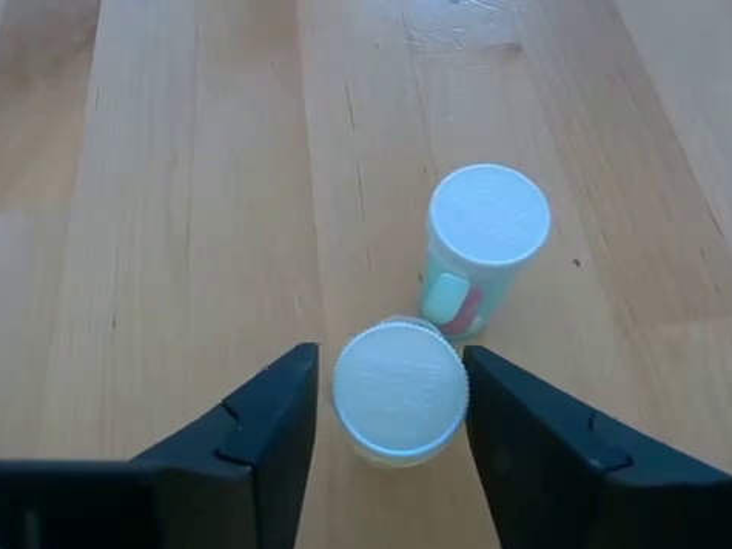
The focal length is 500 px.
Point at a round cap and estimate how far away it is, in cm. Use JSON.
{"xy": [398, 383], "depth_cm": 9.7}
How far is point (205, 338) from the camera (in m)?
0.167
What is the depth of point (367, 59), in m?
0.215
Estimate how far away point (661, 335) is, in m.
0.160
